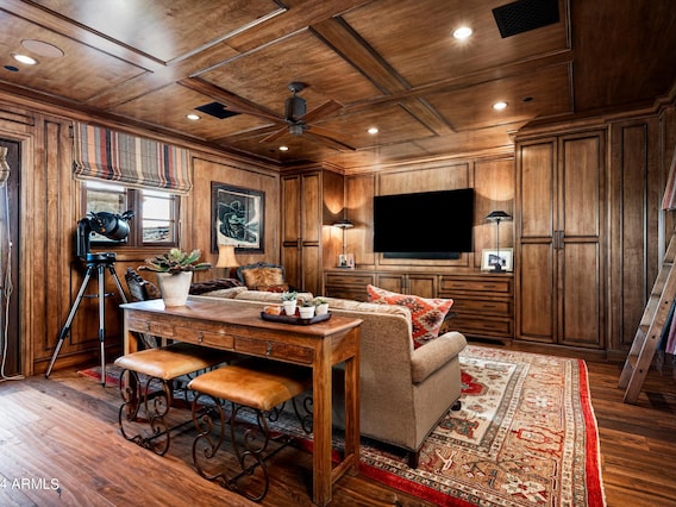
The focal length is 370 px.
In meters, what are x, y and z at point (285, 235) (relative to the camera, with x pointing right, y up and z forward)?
(-0.93, 0.33, 6.62)

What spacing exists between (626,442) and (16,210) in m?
5.35

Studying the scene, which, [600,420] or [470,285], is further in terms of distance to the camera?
[470,285]

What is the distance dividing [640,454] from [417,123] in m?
3.67

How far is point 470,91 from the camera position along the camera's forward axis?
11.5ft

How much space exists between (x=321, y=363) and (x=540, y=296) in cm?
372

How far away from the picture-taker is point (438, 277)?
5.16m

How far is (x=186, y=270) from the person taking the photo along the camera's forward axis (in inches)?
105

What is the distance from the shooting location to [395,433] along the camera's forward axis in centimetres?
207

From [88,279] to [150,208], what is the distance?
1.19 m

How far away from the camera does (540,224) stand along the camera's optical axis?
14.6 feet

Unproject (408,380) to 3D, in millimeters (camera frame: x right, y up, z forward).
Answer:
(388, -691, 2010)

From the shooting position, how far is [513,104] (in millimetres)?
3804

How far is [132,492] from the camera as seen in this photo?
1.91 m

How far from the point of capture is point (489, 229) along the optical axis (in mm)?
5514

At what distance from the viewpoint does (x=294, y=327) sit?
1840 mm

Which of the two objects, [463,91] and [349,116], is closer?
[463,91]

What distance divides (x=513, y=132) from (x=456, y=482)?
13.6ft

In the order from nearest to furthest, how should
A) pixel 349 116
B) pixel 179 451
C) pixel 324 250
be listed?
pixel 179 451
pixel 349 116
pixel 324 250

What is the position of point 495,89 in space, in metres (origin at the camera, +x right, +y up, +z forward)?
(1.50, 1.55, 3.46)

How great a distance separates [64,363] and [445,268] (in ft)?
16.3

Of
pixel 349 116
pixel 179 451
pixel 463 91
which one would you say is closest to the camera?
pixel 179 451

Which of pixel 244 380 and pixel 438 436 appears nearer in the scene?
pixel 244 380
